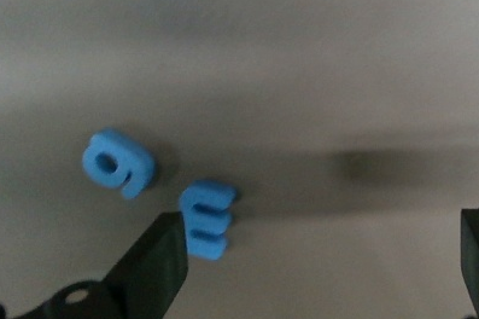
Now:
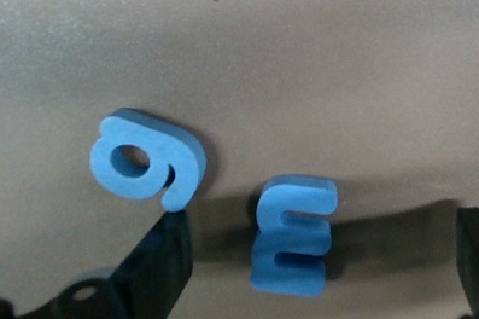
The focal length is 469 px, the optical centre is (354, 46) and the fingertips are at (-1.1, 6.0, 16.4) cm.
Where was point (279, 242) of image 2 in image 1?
[192, 222]
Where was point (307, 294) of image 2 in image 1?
[211, 257]
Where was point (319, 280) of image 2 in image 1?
[219, 249]
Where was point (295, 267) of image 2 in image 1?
[203, 240]
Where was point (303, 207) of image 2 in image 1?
[209, 202]
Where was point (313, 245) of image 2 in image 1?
[215, 227]
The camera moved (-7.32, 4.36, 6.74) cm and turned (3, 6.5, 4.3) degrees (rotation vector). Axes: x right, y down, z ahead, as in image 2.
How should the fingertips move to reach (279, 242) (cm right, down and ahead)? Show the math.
Match in image 1: (192, 222)
Lens distortion: small
Without the rotation = (192, 222) rotated by (-3, -6.5, -4.3) degrees = (141, 274)
Shift in x = 141 - 279 = -138 px
Pixels from centre = 141 - 354 = -213 px
Depth = (focal length × move right - pixels from centre × move ahead) / shift = (469 × (-7.32) - (-213) × 6.74) / (-138) = (-3433.08 - (-1435.62)) / (-138) = -1997.46 / (-138) = 14.5 cm
Right of the camera = (x - centre x) × depth / focal length = (279 - 354) × 14.5 / 469 = -2.3 cm
Down from the camera = (y - centre y) × depth / focal length = (242 - 46) × 14.5 / 469 = 6.1 cm
From the fingertips = (right, down, depth) - fingertips = (-2.3, 6.1, 14.5) - (-1.1, 6.0, 16.4) = (-1.2, 0.1, -1.9) cm
Between the fingers? yes
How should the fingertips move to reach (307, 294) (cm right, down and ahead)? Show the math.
Match in image 1: (211, 257)
Lens distortion: small
Without the rotation = (211, 257) rotated by (-3, -6.5, -4.3) degrees = (164, 310)
Shift in x = 164 - 307 = -143 px
Pixels from centre = 164 - 354 = -190 px
Depth = (focal length × move right - pixels from centre × move ahead) / shift = (469 × (-7.32) - (-190) × 6.74) / (-143) = (-3433.08 - (-1280.6)) / (-143) = -2152.48 / (-143) = 15.1 cm
Right of the camera = (x - centre x) × depth / focal length = (307 - 354) × 15.1 / 469 = -1.5 cm
Down from the camera = (y - centre y) × depth / focal length = (294 - 46) × 15.1 / 469 = 8.0 cm
From the fingertips = (right, down, depth) - fingertips = (-1.5, 8.0, 15.1) - (-1.1, 6.0, 16.4) = (-0.4, 2.0, -1.3) cm
Between the fingers? no
